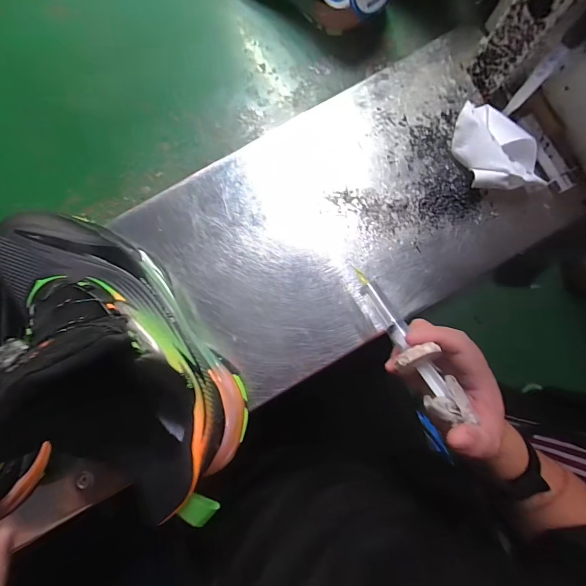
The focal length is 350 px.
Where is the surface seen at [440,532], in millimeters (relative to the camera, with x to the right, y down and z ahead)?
(136, 221, 325)

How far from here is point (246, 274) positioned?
35.3cm

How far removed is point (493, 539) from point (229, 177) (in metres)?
0.42

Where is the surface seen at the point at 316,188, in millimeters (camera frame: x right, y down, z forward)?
(24, -107, 360)

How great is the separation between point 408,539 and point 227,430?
0.20 meters

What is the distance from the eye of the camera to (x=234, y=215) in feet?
1.17

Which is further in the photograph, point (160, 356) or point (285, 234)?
point (285, 234)

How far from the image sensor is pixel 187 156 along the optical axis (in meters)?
0.40

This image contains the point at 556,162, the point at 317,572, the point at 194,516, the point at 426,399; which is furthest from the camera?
the point at 556,162

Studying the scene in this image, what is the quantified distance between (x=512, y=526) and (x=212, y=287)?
34.8cm

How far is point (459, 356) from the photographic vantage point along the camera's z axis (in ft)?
0.86

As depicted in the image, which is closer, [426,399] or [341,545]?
[426,399]

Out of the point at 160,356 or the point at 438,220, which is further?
the point at 438,220

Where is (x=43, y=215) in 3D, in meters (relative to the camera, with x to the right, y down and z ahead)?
(-0.223, -0.069, 0.314)

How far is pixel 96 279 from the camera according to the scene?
280mm

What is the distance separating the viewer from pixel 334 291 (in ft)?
1.14

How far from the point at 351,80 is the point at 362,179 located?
5.04 inches

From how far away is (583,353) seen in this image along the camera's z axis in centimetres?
119.3

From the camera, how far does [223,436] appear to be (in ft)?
0.91

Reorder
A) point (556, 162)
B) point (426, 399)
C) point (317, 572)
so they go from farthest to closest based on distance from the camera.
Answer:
point (556, 162) → point (317, 572) → point (426, 399)

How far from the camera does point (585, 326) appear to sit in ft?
3.78

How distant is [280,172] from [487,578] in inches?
15.98

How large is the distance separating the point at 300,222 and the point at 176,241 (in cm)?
12.7
